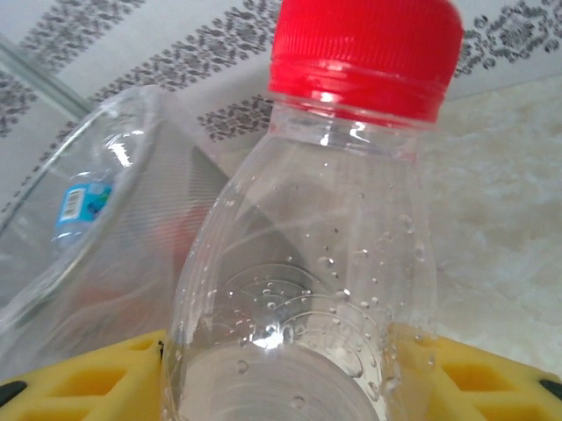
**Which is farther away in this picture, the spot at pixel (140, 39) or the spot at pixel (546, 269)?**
The spot at pixel (140, 39)

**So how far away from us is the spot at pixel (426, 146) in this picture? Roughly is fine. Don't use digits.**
Forty-five centimetres

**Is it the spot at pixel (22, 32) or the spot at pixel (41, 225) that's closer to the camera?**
The spot at pixel (41, 225)

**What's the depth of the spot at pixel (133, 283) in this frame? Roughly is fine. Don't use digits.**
Twenty-three centimetres

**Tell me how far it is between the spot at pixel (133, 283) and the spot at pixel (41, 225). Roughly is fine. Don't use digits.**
Twenty-two centimetres

